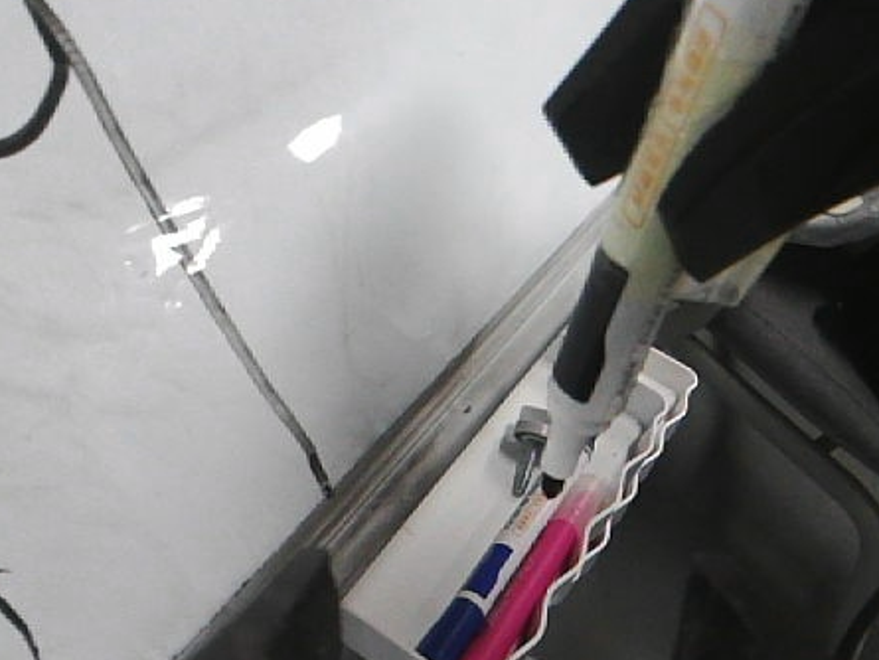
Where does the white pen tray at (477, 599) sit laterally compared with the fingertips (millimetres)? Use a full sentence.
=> The lateral move that lines the hand up with the white pen tray at (477, 599) is 13 millimetres left.
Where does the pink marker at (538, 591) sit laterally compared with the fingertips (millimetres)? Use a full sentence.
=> The lateral move that lines the hand up with the pink marker at (538, 591) is 13 millimetres right.
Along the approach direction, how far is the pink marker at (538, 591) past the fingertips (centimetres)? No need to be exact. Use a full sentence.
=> The gripper's remaining advance to be level with the pink marker at (538, 591) is 26 centimetres.
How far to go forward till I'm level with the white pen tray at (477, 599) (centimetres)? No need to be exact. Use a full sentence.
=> The forward offset of the white pen tray at (477, 599) from the gripper's fingertips along the approach axis is 25 centimetres.
